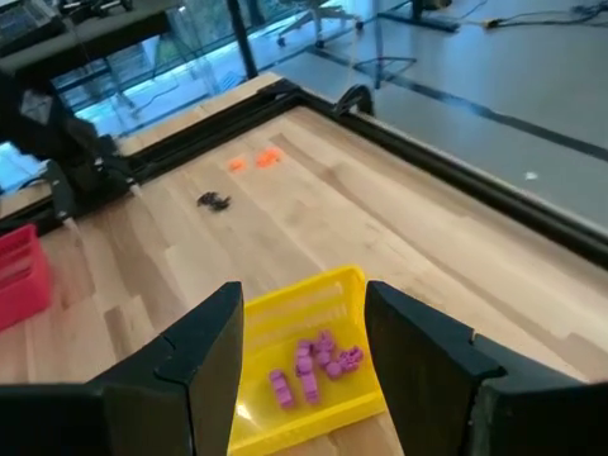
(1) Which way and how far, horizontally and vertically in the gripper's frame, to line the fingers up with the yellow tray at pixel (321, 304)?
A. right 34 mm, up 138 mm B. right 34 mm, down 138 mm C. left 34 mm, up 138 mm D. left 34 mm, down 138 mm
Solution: B. right 34 mm, down 138 mm
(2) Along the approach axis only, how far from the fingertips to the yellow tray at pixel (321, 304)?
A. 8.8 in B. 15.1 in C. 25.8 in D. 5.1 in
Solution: A. 8.8 in
